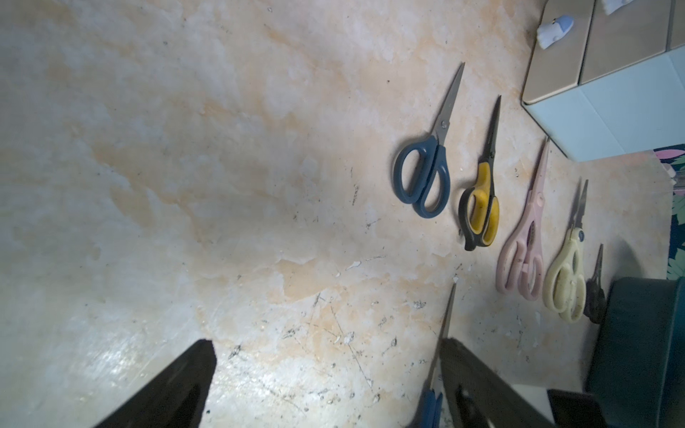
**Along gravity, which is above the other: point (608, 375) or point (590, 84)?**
point (590, 84)

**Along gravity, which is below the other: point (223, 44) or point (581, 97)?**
point (223, 44)

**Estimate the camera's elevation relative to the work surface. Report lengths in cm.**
17.4 centimeters

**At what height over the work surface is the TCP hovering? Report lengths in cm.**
8.5 centimeters

